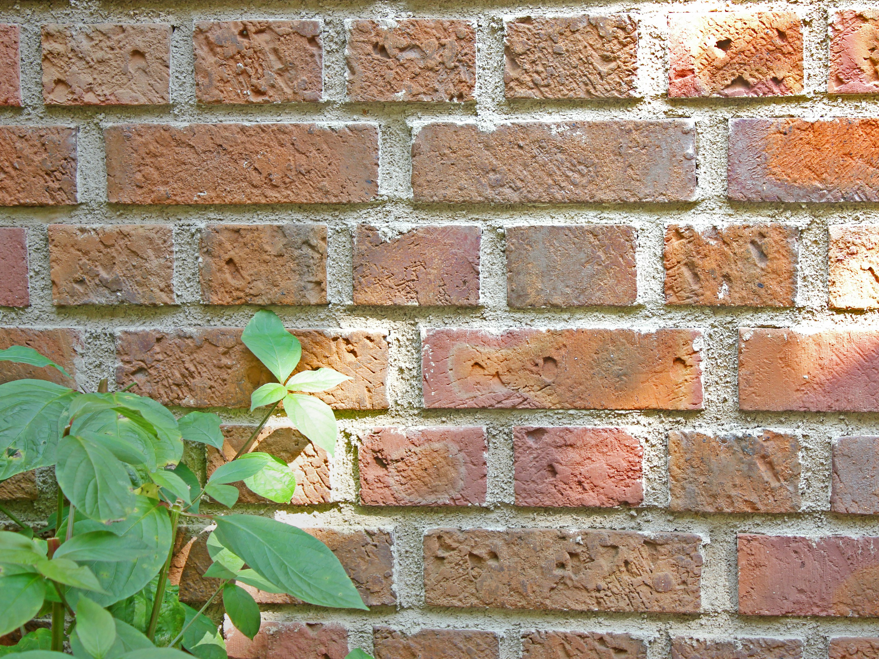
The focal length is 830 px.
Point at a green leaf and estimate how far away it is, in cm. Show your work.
Pixel: (289, 560)
Edge pixels: (217, 517), (366, 607)
Span in pixels = √((366 − 217)² + (607 − 517)²) = 174 px
True span ≈ 11.0 cm
Distance = focal length × true span ÷ span in pixels = 830 × 11.0 ÷ 174 = 52.5 cm
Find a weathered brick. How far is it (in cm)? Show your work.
Pixel: (554, 161)
Edge pixels: (411, 165), (693, 159)
Span in pixels = √((693 − 411)² + (165 − 159)²) = 282 px
True span ≈ 21.7 cm
Distance = focal length × true span ÷ span in pixels = 830 × 21.7 ÷ 282 = 63.9 cm
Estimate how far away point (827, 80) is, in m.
0.631
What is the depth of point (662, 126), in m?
0.634
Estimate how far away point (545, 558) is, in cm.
64.8
